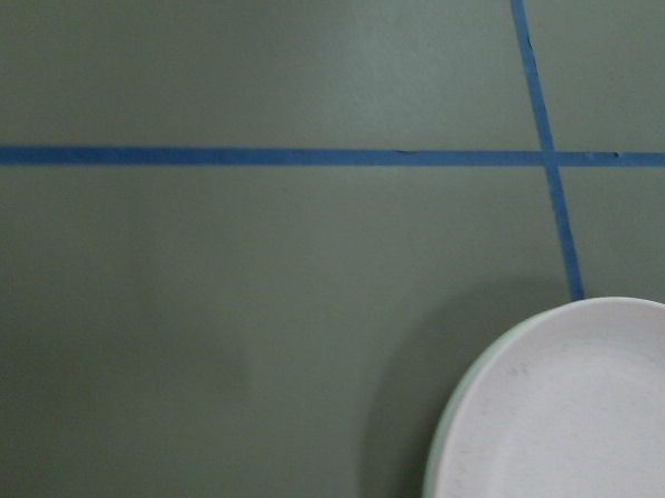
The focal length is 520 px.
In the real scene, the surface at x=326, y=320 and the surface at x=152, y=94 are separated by 15 centimetres, point to point.
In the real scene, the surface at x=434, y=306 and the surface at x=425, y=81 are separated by 14 centimetres, point to point.
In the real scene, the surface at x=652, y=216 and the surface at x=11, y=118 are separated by 38 centimetres, point to point.
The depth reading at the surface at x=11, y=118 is 26 centimetres.
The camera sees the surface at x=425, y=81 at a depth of 32 centimetres.
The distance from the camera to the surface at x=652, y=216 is 34 centimetres.
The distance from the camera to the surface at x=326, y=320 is 28 centimetres.
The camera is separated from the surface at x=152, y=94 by 28 centimetres.
